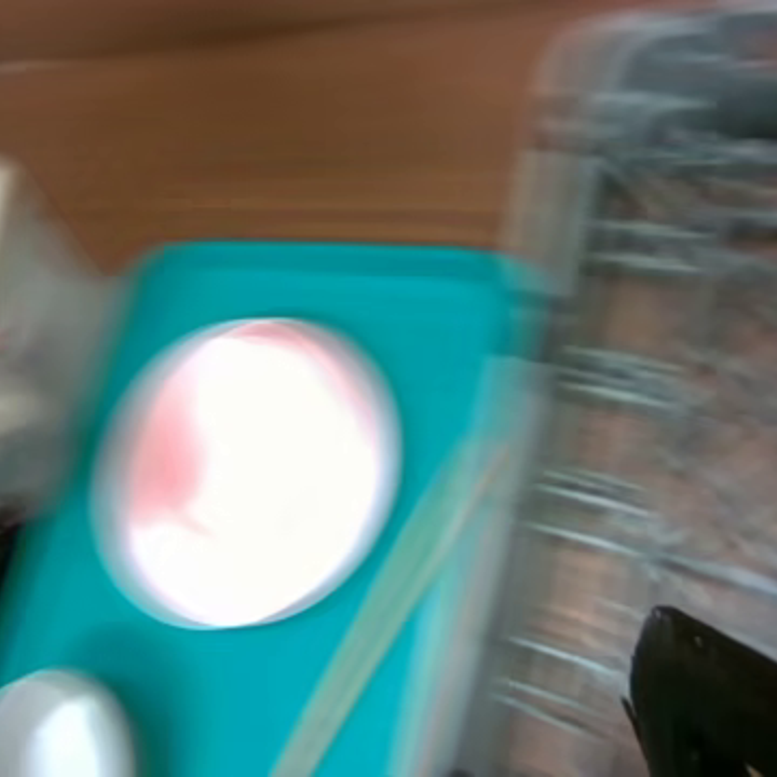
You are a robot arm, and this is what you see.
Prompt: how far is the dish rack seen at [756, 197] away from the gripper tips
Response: Approximately 0.353 metres.

